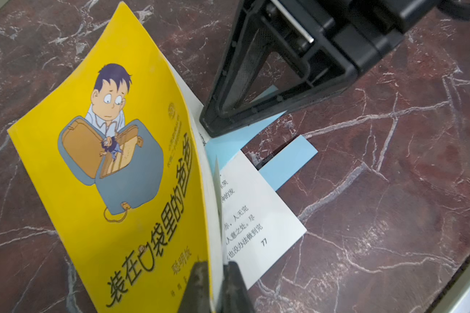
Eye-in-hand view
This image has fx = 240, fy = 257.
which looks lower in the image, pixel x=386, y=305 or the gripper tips Pixel x=386, y=305 is lower in the image.
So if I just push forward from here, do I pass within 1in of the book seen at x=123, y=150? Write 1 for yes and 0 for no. 0
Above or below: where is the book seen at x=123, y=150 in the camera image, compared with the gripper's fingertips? In the camera image, the book seen at x=123, y=150 is above the gripper's fingertips.
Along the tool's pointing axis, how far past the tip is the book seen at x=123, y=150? To be level with the book seen at x=123, y=150, the gripper must still advance 10.1cm.
